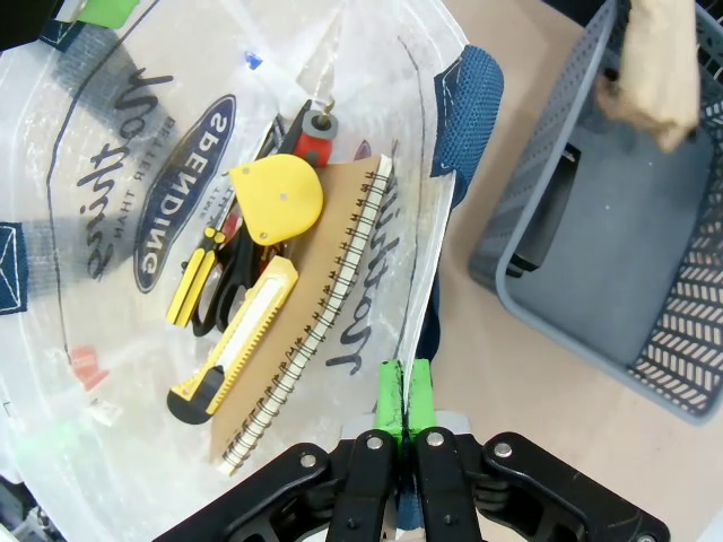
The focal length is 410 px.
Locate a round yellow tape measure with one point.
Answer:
[277, 202]

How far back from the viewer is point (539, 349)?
0.371 metres

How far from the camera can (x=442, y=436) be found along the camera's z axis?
97mm

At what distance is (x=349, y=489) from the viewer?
83 millimetres

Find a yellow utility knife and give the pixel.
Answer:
(232,356)

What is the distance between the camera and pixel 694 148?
34.5 centimetres

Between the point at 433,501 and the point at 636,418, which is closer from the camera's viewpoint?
the point at 433,501

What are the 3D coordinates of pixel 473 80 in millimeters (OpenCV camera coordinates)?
(34, -61, 112)

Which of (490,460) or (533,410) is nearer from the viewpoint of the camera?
(490,460)

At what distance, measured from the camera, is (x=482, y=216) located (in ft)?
1.172

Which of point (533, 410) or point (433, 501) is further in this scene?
point (533, 410)

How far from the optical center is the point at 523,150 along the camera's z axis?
35.6cm

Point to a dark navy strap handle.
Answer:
[463,107]

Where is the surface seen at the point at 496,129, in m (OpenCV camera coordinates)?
(0.127, -0.142, 0.354)

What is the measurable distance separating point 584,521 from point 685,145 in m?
0.477

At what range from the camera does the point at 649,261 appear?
0.358 meters

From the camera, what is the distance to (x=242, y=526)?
0.239 feet

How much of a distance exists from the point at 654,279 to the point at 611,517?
396 millimetres

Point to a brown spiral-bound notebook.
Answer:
(329, 294)

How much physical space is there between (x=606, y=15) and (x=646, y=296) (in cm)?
28.2
